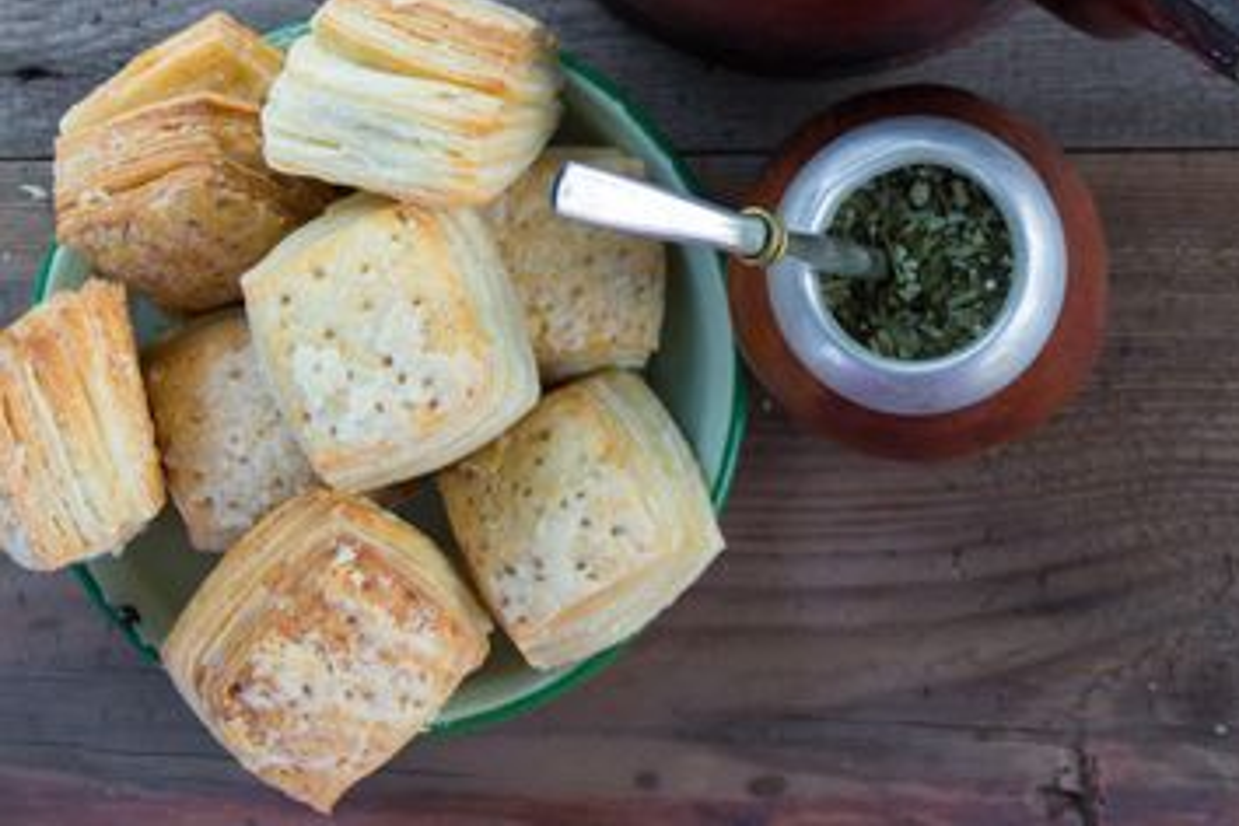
Looking at this photo, what's the depth of the green bowl near (673,376) in m? Number only.
0.686
Depth of the metal bombilla straw near (701,222) from the viewer in m? Number only.
0.588
Estimate depth: the green ceramic bowl rim near (719,477). Report lengths in m. Number only.
0.669
the camera and the brown ceramic gourd near (1058,330) less than 1 m apart?
Yes.
How far from the green bowl near (673,376) is the green ceramic bowl rim near (719,477) in m? Number only.
0.032
